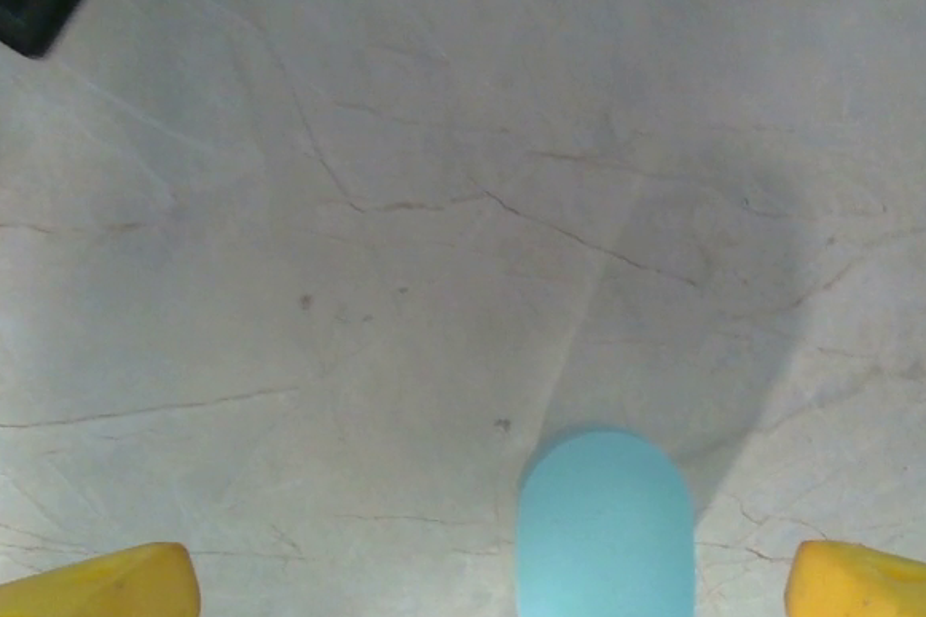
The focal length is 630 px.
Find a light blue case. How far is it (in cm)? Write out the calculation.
Position in the image: (606, 558)
Endpoints: (517, 561), (695, 561)
Apparent span = 695 - 517 = 178 px
Physical span ≈ 4.0 cm
Distance = focal length × physical span / apparent span = 630 × 4.0 / 178 = 14.2 cm
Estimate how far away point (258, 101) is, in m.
0.164
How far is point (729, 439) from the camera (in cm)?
16.4
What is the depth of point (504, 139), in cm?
16.5
